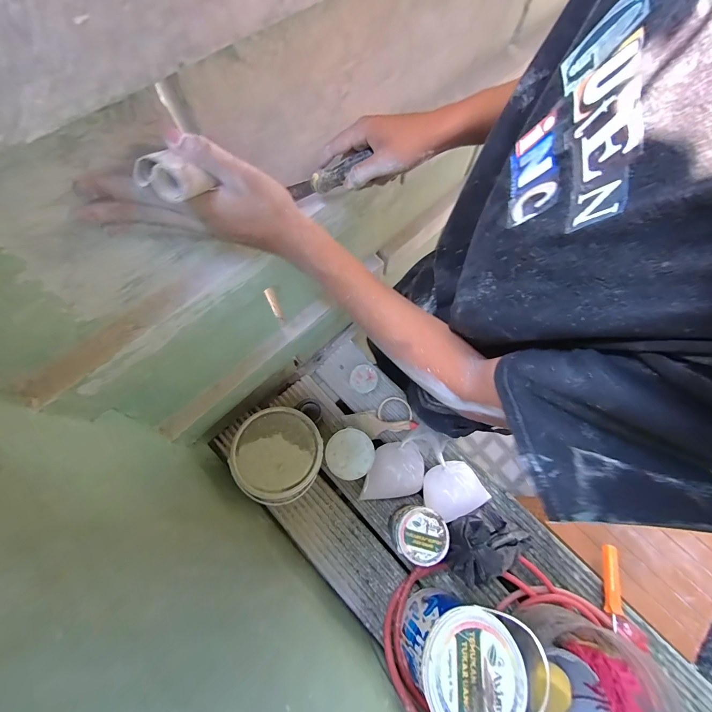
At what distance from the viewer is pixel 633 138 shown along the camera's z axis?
170mm

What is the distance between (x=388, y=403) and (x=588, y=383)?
0.741 m

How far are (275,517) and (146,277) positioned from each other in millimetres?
665

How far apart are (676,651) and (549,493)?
38.62 inches

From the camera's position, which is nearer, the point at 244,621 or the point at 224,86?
the point at 224,86

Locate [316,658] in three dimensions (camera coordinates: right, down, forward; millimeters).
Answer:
(-56, 433, 457)

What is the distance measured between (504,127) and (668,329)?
21.9cm

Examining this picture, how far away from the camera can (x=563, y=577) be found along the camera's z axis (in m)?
0.780

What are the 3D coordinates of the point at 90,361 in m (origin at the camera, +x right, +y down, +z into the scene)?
(-0.295, 0.006, 0.356)

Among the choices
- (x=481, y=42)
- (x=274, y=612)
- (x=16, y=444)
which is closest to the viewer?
(x=16, y=444)

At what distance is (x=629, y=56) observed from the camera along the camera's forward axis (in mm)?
176

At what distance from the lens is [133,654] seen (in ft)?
0.760

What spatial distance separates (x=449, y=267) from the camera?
0.370m

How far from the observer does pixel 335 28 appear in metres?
0.335

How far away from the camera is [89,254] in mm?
303

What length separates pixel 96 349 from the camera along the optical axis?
36.2 cm

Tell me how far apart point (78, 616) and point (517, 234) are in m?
0.417

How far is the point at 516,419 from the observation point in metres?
0.268

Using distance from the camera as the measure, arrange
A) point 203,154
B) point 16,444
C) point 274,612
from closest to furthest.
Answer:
point 203,154, point 16,444, point 274,612

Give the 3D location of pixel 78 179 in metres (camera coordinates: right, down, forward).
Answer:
(-0.225, -0.143, 0.259)

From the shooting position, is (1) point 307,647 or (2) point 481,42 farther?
(2) point 481,42

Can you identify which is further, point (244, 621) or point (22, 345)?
point (244, 621)

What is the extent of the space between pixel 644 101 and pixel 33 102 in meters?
0.334
